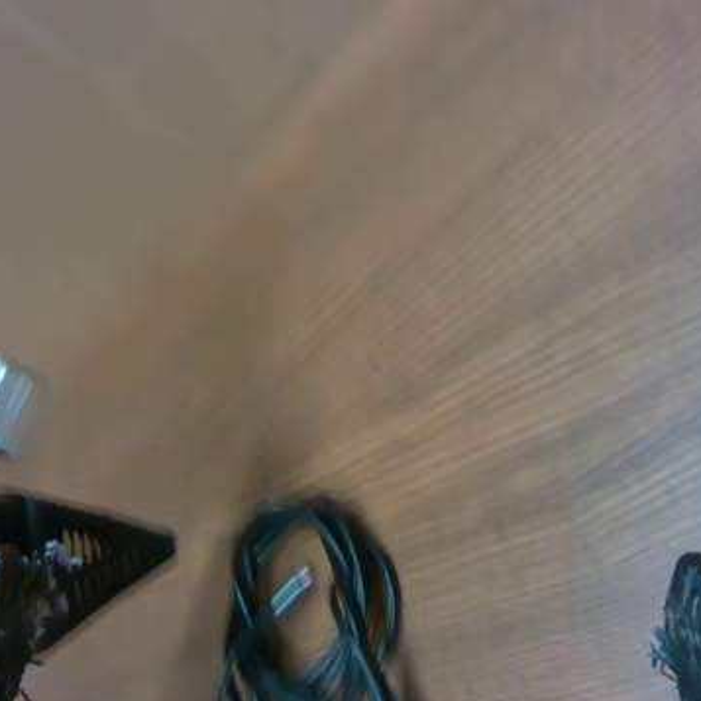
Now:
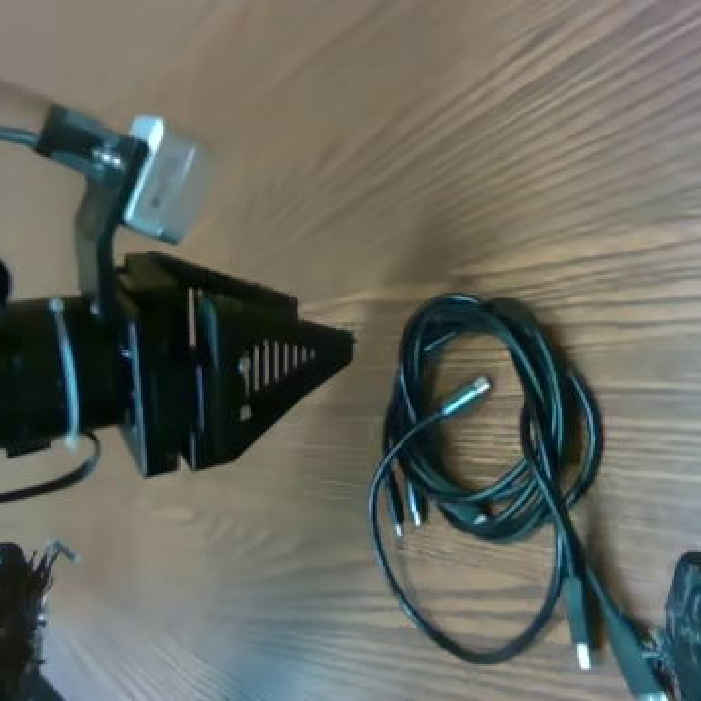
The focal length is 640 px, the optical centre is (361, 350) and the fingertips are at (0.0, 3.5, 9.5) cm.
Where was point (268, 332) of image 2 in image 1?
[87, 525]
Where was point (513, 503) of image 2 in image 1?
[335, 679]
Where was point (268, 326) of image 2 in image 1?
[87, 519]
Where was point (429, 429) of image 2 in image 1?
[265, 632]
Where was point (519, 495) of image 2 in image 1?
[339, 670]
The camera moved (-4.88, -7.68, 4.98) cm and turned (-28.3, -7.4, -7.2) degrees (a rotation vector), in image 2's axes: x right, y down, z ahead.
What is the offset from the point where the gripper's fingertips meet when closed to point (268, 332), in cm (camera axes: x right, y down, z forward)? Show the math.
Match in image 1: (87, 525)
Lens distortion: small
Corrected for the turn = (87, 525) rotated by (28.3, 7.4, 7.2) degrees = (182, 172)
Parallax in y = 172 − 332 = -160 px
Pixels from centre = 172 − 350 = -178 px
Depth = (focal length × move down − pixels from centre × move ahead) ÷ parallax = (640 × (-7.68) − (-178) × 4.98) ÷ (-160) = (-4915.2 − (-886.44)) ÷ (-160) = -4028.76 ÷ (-160) = 25.2 cm
Right of the camera = (x − centre x) × depth ÷ focal length = (268 − 361) × 25.2 ÷ 640 = -3.7 cm
Down from the camera = (y − centre y) × depth ÷ focal length = (332 − 350) × 25.2 ÷ 640 = -0.7 cm
Offset = (right, down, depth) − fingertips = (-3.7, -0.7, 25.2) − (0.0, 3.5, 9.5) = (-3.7, -4.2, 15.7) cm
Between the fingers? no
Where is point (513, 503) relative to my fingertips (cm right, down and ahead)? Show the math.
Match in image 1: (335, 679)
Lens distortion: small
Corrected for the turn = (335, 679) rotated by (28.3, 7.4, 7.2) degrees = (400, 338)
Parallax in y = 338 − 503 = -165 px
Pixels from centre = 338 − 350 = -12 px
Depth = (focal length × move down − pixels from centre × move ahead) ÷ parallax = (640 × (-7.68) − (-12) × 4.98) ÷ (-165) = (-4915.2 − (-59.76)) ÷ (-165) = -4855.44 ÷ (-165) = 29.4 cm
Right of the camera = (x − centre x) × depth ÷ focal length = (513 − 361) × 29.4 ÷ 640 = 7.0 cm
Down from the camera = (y − centre y) × depth ÷ focal length = (503 − 350) × 29.4 ÷ 640 = 7.0 cm
Offset = (right, down, depth) − fingertips = (7.0, 7.0, 29.4) − (0.0, 3.5, 9.5) = (7.0, 3.5, 19.9) cm
Between the fingers? no
